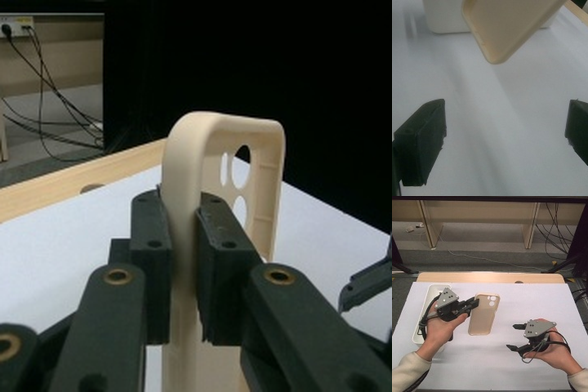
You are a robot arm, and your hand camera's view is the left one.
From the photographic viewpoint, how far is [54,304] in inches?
12.53

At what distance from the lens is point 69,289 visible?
0.34 m

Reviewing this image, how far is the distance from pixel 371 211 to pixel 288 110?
1.203 ft

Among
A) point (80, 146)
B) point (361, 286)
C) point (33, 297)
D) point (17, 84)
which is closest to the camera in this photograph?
point (361, 286)

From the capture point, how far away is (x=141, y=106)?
1.47 m

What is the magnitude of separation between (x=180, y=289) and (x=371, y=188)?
1023 millimetres

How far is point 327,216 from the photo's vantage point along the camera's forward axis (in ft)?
1.73

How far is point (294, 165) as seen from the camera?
1.16 metres

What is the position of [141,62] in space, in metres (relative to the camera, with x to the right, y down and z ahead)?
(-0.216, -0.521, 1.369)

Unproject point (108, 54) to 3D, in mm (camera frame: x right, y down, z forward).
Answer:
(-335, -541, 1319)

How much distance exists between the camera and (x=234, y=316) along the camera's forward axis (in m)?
0.08

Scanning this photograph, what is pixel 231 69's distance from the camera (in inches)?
47.04

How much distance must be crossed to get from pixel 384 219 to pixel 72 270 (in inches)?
35.83

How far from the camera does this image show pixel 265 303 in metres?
0.07

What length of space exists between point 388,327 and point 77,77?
1.74 metres

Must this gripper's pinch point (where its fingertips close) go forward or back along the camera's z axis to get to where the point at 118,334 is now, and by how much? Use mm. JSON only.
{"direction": "back", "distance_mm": 59}

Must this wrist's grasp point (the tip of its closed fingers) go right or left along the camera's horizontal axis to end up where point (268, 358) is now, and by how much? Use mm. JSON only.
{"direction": "right", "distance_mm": 21}

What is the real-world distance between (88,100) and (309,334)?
228.4 cm

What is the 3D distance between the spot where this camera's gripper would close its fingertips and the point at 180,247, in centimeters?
1.4

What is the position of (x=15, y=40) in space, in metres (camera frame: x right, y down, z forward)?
(-0.766, -0.666, 1.411)

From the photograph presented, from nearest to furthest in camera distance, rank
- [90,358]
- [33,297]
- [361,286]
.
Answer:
[90,358] < [361,286] < [33,297]

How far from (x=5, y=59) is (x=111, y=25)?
54.5 cm

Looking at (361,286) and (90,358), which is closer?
(90,358)

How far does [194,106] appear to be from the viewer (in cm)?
135.2

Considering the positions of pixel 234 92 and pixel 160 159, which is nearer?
pixel 160 159

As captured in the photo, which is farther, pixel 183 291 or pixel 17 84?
pixel 17 84

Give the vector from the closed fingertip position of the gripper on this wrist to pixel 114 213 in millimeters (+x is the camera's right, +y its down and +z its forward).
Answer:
(-98, 14, 335)
